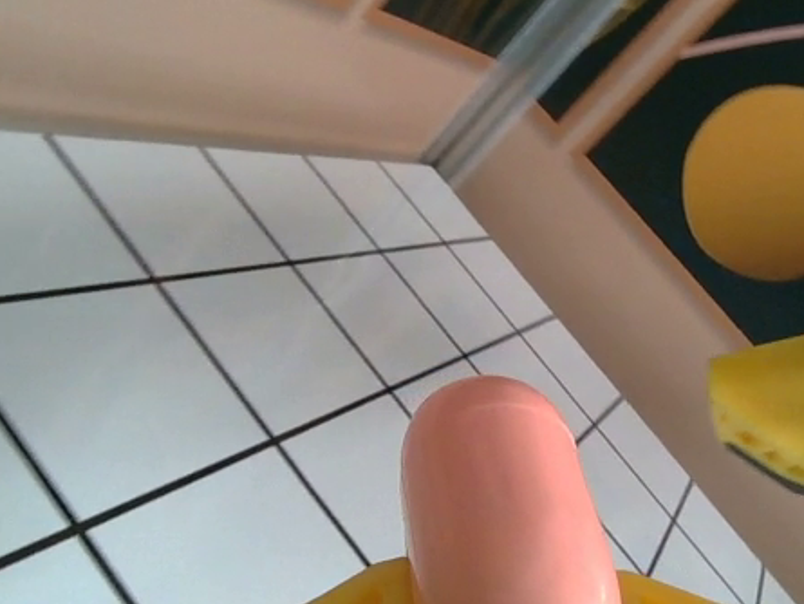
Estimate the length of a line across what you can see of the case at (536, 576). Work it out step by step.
True size ≈ 2.0 cm
Endpoints: (412, 591), (613, 567)
Size in pixels = √((613 − 412)² + (591 − 567)²) = 202 px
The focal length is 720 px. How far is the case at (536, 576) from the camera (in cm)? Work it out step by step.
Distance = focal length × true size ÷ size in pixels = 720 × 2.0 ÷ 202 = 7.1 cm
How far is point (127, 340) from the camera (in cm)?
31.3
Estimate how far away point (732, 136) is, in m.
0.669
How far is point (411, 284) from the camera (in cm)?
52.5
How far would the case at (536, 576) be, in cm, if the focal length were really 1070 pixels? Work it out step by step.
Distance = focal length × true size ÷ size in pixels = 1070 × 2.0 ÷ 202 = 10.6 cm
